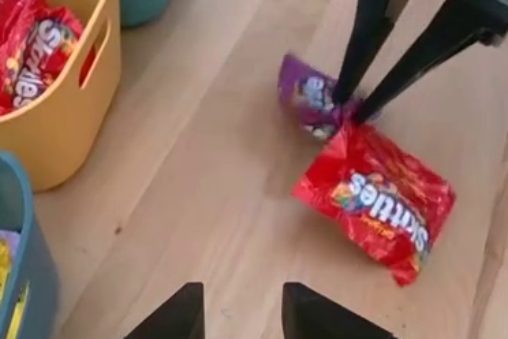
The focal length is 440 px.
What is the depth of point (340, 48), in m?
0.31
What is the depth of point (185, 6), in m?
0.33
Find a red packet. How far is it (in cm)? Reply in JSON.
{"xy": [369, 185], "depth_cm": 22.9}
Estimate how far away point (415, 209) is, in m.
0.23
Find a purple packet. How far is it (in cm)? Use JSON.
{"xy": [305, 86], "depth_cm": 25.3}
